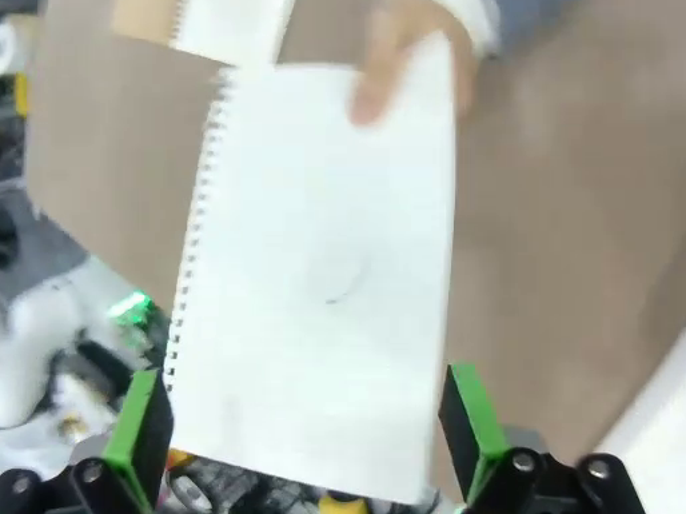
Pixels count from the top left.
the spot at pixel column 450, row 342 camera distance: 17.2 in
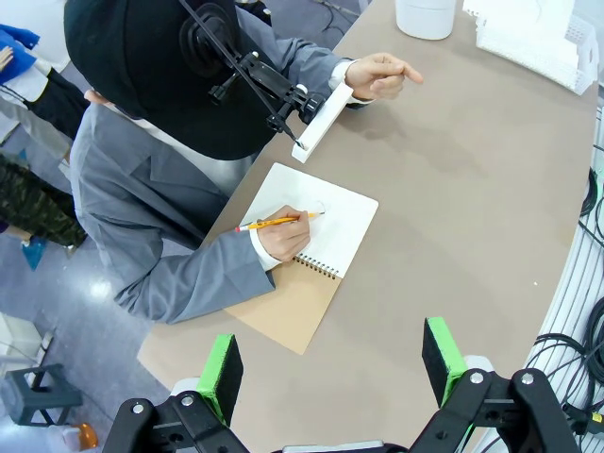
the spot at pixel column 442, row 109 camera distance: 22.9 in
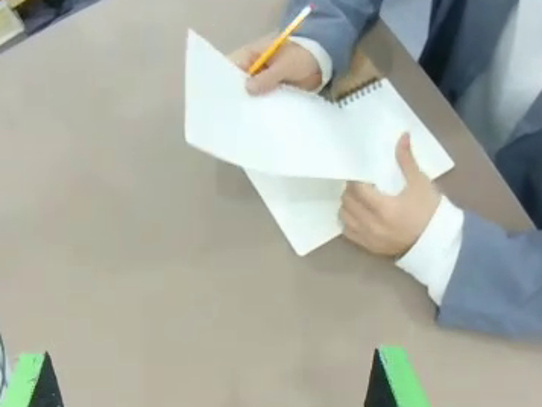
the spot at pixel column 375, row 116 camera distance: 25.1 in
